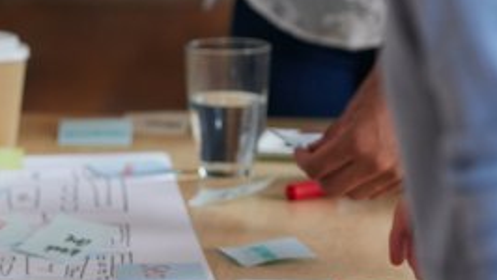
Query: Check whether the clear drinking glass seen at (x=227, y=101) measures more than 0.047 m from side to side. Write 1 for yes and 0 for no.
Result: 1
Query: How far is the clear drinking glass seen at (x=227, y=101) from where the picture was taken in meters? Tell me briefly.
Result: Maybe 2.69 m.
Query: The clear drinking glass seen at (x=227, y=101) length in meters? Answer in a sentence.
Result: It's about 0.14 m long.
